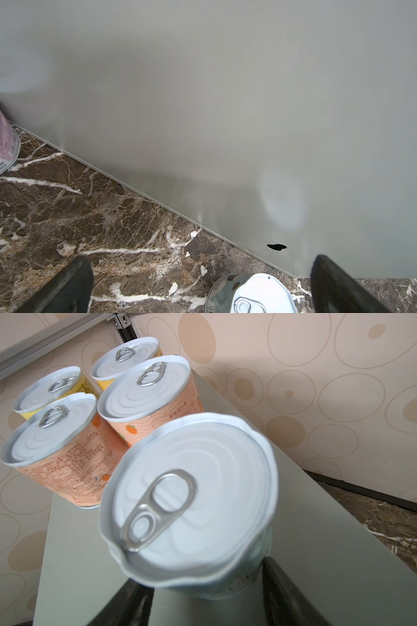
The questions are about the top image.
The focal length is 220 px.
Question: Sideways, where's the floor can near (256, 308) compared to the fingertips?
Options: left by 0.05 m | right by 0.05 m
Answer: right by 0.05 m

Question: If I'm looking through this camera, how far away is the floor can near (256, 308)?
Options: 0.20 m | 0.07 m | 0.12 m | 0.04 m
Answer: 0.20 m

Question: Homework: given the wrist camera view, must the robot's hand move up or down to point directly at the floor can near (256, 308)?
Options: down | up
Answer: down

